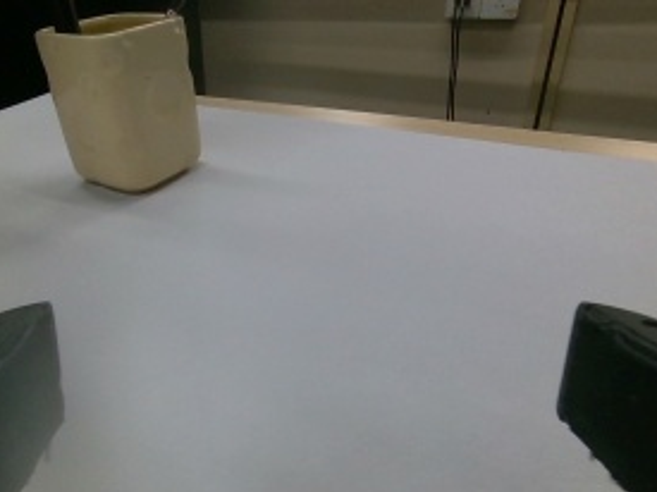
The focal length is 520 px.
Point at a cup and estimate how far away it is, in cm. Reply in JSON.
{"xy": [115, 65], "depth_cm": 32.5}
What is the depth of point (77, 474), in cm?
18.5
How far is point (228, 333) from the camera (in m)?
0.242
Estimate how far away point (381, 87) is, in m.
1.495
